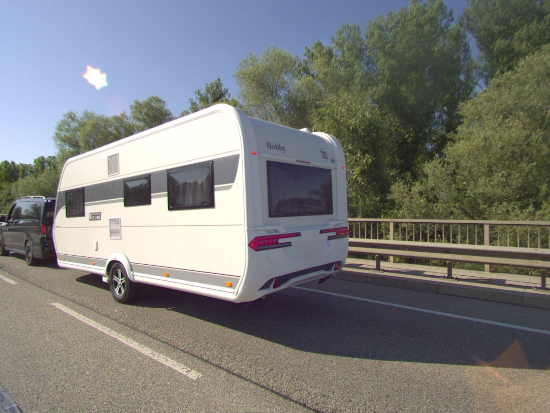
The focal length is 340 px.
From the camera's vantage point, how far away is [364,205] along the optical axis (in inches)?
186

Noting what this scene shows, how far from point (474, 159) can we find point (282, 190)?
770cm

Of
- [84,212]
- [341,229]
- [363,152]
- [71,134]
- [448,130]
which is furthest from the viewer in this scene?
[71,134]

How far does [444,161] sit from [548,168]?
2.16m

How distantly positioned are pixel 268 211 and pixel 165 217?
177 cm

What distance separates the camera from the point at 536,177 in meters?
8.12

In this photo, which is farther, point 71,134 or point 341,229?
point 71,134

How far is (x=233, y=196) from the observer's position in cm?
379

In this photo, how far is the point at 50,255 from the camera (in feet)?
26.3

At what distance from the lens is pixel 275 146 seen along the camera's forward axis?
10.8 feet

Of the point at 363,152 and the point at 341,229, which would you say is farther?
the point at 363,152

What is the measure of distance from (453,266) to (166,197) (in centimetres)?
590

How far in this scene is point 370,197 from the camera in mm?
4820

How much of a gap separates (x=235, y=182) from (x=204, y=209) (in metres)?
0.53

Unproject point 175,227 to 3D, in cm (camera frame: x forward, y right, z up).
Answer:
(433, -128, -26)

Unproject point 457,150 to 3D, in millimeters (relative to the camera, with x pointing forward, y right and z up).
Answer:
(11089, 5676, 1713)

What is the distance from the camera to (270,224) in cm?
336

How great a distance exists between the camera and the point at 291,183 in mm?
3324

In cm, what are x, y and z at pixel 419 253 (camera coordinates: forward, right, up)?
(644, 264, -84)

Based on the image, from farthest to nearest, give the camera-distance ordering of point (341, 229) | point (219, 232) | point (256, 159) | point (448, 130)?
point (448, 130) > point (341, 229) > point (219, 232) > point (256, 159)

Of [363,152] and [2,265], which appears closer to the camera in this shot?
[363,152]

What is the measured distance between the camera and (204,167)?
4058 millimetres

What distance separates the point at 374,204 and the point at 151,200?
314 centimetres
